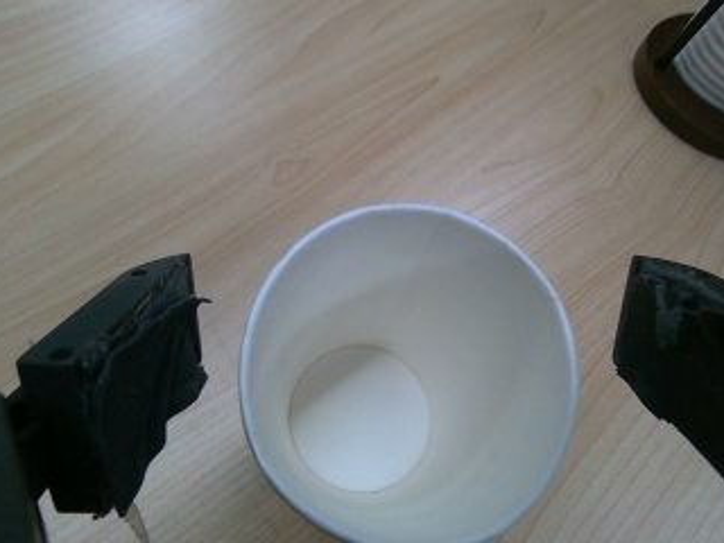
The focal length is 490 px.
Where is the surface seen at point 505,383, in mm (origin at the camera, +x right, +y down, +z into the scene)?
(33, 26, 113)

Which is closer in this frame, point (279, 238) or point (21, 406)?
point (21, 406)

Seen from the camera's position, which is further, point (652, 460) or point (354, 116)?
point (354, 116)

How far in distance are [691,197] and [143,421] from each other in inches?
10.94

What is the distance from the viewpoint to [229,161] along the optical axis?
0.225 metres

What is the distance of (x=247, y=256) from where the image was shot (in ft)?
0.678

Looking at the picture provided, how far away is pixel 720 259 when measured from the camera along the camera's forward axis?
9.42 inches

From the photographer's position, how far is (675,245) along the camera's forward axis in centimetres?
23.9

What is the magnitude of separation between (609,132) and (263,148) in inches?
7.27

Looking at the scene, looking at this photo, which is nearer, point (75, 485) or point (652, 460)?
point (75, 485)

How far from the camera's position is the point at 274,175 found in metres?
0.226

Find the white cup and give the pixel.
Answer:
(410, 374)

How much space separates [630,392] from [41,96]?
0.966 feet

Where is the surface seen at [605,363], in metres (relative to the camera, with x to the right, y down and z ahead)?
(0.103, 0.039, 0.208)

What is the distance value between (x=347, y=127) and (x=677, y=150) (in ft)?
0.593

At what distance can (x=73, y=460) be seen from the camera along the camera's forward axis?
6.6 centimetres

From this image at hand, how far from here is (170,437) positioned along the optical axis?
0.173 metres

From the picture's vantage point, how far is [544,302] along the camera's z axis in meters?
0.116
